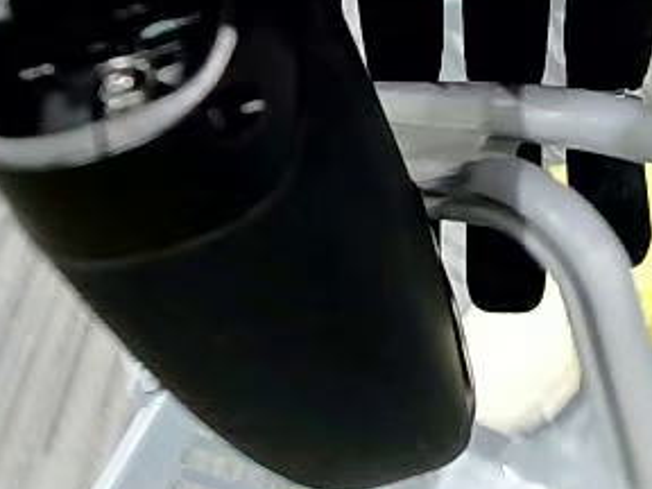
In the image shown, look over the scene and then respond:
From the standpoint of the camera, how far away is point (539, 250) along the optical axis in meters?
0.105

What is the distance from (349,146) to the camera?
0.067 metres

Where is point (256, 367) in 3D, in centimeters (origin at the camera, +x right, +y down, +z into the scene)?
(-0.7, 1.3, 7.8)

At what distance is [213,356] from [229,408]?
11 millimetres

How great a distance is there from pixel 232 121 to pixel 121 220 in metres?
0.013

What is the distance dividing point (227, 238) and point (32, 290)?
105.9 cm

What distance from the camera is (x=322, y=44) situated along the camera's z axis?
6.3 cm

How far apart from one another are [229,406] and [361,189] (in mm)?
31

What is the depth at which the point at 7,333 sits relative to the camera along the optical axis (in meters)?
1.034

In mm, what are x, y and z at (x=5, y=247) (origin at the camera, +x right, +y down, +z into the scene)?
(-462, -1, 1120)

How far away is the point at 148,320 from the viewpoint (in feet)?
0.237

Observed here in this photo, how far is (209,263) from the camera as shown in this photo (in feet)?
0.217

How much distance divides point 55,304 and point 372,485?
38.68 inches

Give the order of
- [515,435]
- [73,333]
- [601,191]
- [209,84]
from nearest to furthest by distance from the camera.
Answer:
[209,84], [601,191], [515,435], [73,333]

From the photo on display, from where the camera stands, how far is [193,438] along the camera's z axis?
0.362 meters

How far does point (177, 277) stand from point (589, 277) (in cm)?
6.6

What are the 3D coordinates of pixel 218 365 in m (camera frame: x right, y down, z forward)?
(-0.011, 0.013, 0.078)

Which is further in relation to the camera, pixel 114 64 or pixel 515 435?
pixel 515 435

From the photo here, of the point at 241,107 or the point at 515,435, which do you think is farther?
the point at 515,435

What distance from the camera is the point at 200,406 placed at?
86 mm

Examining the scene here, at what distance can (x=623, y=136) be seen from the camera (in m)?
0.104

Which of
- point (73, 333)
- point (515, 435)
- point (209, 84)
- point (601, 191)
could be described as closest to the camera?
point (209, 84)
